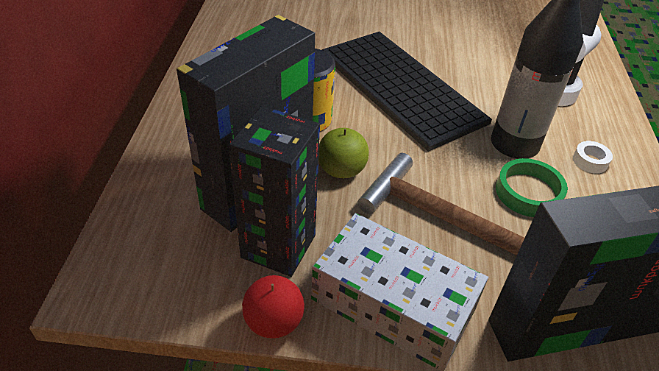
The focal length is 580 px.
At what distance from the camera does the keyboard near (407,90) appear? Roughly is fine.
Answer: 96 centimetres
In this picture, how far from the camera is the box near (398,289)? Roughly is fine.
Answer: 62 centimetres
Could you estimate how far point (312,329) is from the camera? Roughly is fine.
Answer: 65 centimetres
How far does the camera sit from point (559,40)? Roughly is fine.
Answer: 73 centimetres
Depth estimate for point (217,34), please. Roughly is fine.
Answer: 108 centimetres
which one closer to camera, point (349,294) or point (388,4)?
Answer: point (349,294)
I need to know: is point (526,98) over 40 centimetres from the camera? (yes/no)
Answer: yes
